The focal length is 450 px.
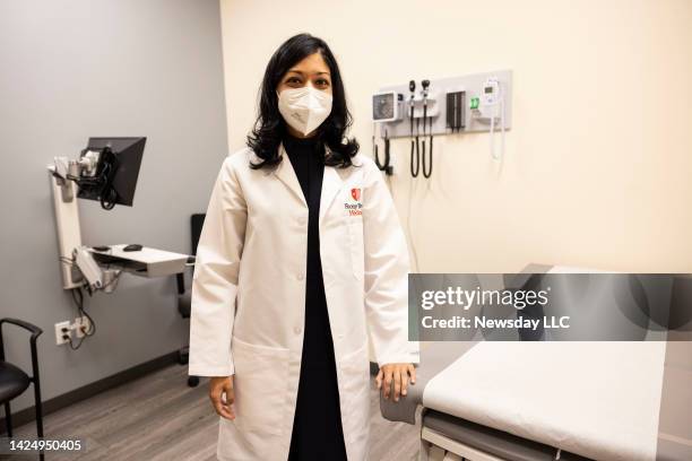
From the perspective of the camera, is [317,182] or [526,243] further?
[526,243]

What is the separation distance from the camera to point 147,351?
8.57 ft

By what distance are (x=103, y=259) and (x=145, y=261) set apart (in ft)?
1.20

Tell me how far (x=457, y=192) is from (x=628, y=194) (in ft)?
2.28

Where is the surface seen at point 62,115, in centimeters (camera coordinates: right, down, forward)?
(-134, -54, 214)

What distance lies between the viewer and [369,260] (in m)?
1.15

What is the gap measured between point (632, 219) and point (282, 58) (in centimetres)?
150

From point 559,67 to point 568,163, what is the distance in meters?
0.39

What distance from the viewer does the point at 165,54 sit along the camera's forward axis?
256 centimetres

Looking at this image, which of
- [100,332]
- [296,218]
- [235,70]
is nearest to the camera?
[296,218]

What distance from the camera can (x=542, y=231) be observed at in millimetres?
1976

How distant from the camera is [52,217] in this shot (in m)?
2.14

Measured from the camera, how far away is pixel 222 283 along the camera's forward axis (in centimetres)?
108

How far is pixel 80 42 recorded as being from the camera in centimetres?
219

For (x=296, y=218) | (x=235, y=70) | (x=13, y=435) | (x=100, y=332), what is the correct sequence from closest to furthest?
(x=296, y=218) → (x=13, y=435) → (x=100, y=332) → (x=235, y=70)

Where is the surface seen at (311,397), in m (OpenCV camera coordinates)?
(-0.08, 0.40, 1.09)

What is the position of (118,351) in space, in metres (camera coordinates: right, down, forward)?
(-1.24, 0.66, 2.46)

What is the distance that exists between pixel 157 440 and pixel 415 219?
61.3 inches

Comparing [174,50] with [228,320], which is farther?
[174,50]

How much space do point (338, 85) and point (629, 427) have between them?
1.02m

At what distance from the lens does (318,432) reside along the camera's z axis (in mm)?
1102

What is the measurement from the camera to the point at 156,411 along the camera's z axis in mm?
2205

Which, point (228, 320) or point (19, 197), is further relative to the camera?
point (19, 197)
